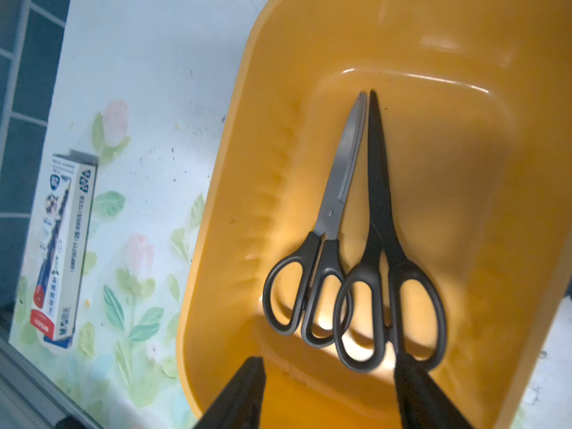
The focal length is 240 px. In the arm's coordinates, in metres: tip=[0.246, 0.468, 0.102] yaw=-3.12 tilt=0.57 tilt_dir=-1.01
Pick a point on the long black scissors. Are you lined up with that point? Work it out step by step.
Long black scissors: pixel (383, 240)
Going straight down, the gripper lands at: (359, 302)
Gap right in the picture ≈ 0.017 m
Gap up in the picture ≈ 0.042 m
Picture right, in the arm's axes = (cos(yaw), sin(yaw)) = (cos(-3.12), sin(-3.12)) = (-1.000, -0.022)
Picture up, in the arm's axes = (-sin(yaw), cos(yaw)) = (0.022, -1.000)
Move = gap right × picture right + gap up × picture up = 0.017 × (-1.000, -0.022) + 0.042 × (0.022, -1.000) = (-0.016, -0.042) m
New position = tip + move = (0.246, 0.468) + (-0.016, -0.042) = (0.230, 0.426) m
Distance to move = √((-0.016)² + (-0.042)²) = 0.045 m
Lined up (within 0.02 m)? 0.045 ≥ 0.02, so no
